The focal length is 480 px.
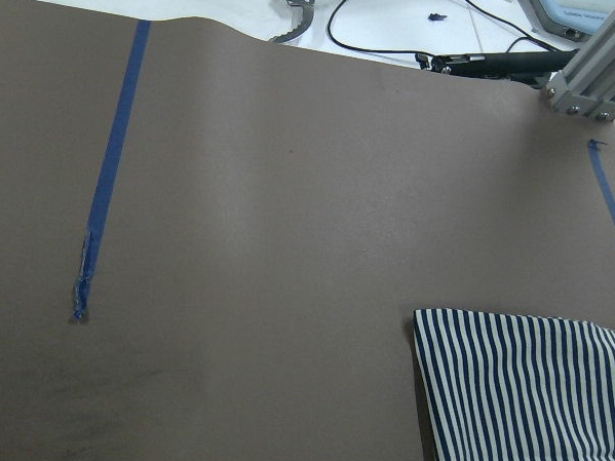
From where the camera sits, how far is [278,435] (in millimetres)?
254

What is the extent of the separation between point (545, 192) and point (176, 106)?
0.992 ft

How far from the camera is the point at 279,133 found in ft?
1.187

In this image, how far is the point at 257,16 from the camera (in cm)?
58.4

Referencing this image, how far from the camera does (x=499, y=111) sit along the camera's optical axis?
43.5 centimetres

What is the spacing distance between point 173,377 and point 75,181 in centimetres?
14.1

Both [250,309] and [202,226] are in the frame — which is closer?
[250,309]

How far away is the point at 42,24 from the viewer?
361 mm

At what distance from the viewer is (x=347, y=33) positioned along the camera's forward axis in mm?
615

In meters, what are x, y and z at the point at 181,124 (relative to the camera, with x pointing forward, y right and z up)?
(0.344, -0.091, 0.076)

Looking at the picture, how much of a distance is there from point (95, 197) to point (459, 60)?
1.369 ft

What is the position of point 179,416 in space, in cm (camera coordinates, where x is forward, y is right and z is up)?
(24.7, -6.7, -9.7)

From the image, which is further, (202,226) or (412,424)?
(202,226)

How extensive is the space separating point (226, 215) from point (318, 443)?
15.0cm

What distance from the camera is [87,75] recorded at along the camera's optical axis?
34.7cm

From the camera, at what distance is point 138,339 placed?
0.861 feet

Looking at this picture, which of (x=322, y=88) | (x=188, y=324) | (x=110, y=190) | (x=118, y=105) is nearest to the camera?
(x=188, y=324)

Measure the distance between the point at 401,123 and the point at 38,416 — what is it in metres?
0.324

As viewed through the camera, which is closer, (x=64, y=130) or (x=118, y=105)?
(x=64, y=130)

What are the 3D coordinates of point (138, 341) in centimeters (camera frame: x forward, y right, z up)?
(26.2, -9.3, -6.1)

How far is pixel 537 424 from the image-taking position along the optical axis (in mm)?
290

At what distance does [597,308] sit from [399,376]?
17.0cm

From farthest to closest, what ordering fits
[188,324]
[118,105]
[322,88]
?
[322,88] → [118,105] → [188,324]
